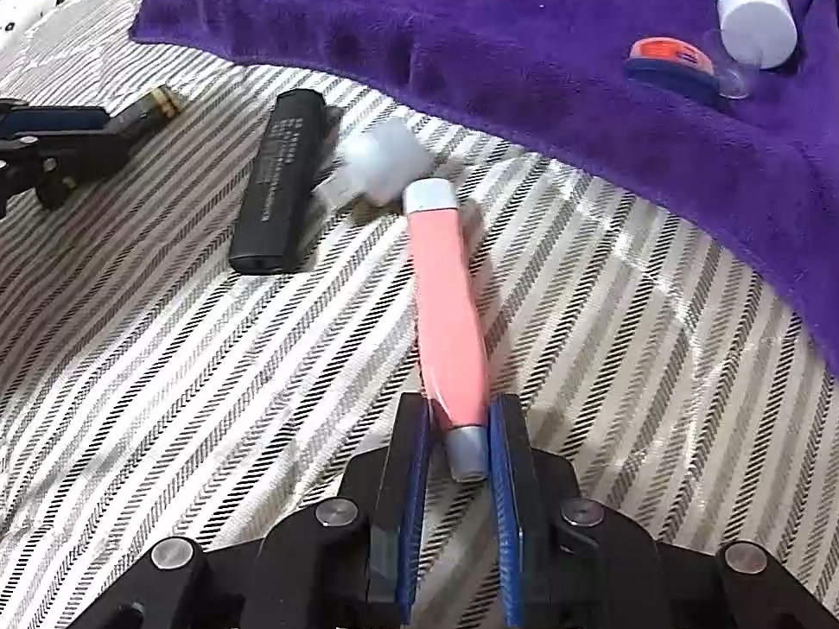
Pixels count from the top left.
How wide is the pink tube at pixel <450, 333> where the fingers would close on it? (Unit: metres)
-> 0.016 metres
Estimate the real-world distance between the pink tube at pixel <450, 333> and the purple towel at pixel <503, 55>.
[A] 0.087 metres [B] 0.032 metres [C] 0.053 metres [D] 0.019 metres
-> A
